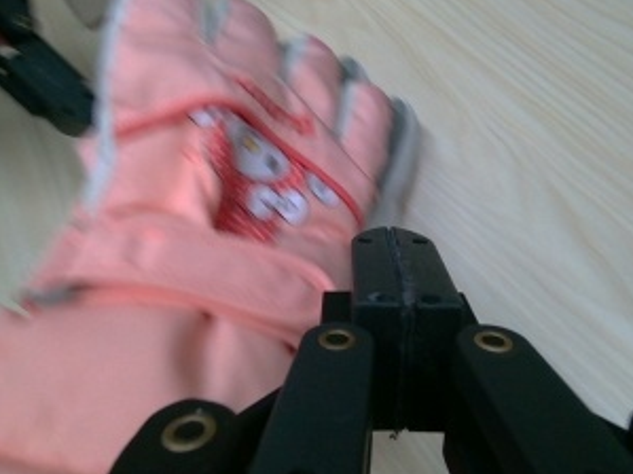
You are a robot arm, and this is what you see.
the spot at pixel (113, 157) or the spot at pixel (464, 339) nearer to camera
the spot at pixel (464, 339)

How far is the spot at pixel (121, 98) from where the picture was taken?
approx. 0.170 m

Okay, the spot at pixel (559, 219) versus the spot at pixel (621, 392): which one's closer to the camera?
the spot at pixel (621, 392)

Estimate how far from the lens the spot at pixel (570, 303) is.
approx. 0.186 m

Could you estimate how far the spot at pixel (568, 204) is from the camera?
approx. 0.206 m

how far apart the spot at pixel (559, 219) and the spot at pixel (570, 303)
approx. 0.040 m

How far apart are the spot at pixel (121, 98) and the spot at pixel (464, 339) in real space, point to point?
approx. 0.152 m

